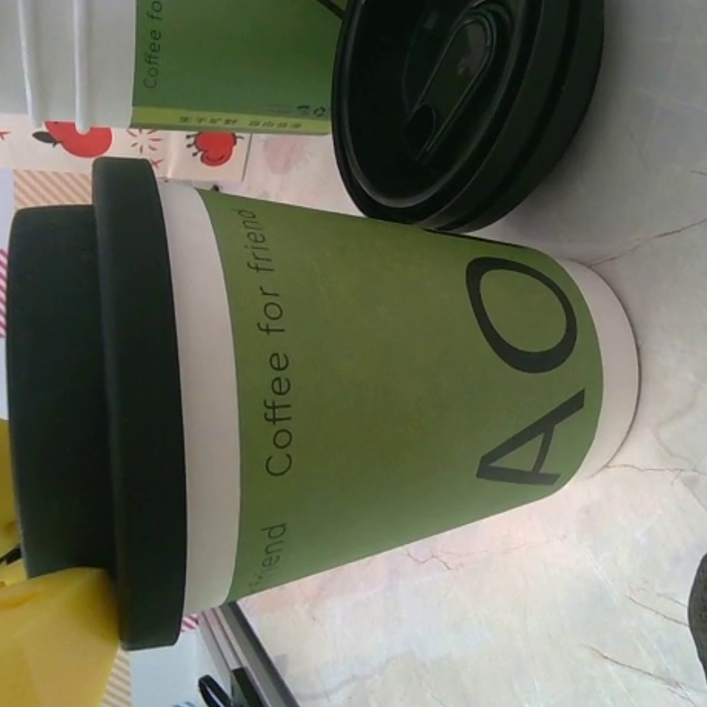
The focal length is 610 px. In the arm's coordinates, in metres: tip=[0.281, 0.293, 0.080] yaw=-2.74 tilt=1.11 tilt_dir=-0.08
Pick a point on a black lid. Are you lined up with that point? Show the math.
Black lid: pixel (463, 92)
Spot straight below the gripper: (704, 525)
Gap right in the picture ≈ -0.056 m
Gap up in the picture ≈ 0.107 m
Picture right, in the arm's axes = (cos(yaw), sin(yaw)) = (cos(-2.74), sin(-2.74)) = (-0.920, -0.391)
Picture up, in the arm's axes = (-sin(yaw), cos(yaw)) = (0.391, -0.920)
Move = gap right * picture right + gap up * picture up = -0.056 * (-0.920, -0.391) + 0.107 * (0.391, -0.920) = (0.093, -0.077) m
Target = tip + move = (0.281, 0.293) + (0.093, -0.077) = (0.374, 0.216) m
Length of the move = sqrt(0.093^2 + (-0.077)^2) = 0.121 m
Lined up (within 0.02 m)? 0.121 >= 0.02, so no
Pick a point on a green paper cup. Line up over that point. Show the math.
Green paper cup: pixel (303, 392)
Spot straight below the gripper: (704, 525)
Gap right in the picture ≈ -0.007 m
Gap up in the picture ≈ 0.031 m
Picture right, in the arm's axes = (cos(yaw), sin(yaw)) = (cos(-2.74), sin(-2.74)) = (-0.920, -0.391)
Picture up, in the arm's axes = (-sin(yaw), cos(yaw)) = (0.391, -0.920)
Move = gap right * picture right + gap up * picture up = -0.007 * (-0.920, -0.391) + 0.031 * (0.391, -0.920) = (0.019, -0.026) m
Target = tip + move = (0.281, 0.293) + (0.019, -0.026) = (0.300, 0.267) m
Length of the move = sqrt(0.019^2 + (-0.026)^2) = 0.032 m
Lined up before the move (within 0.02 m)? 0.032 >= 0.02, so no
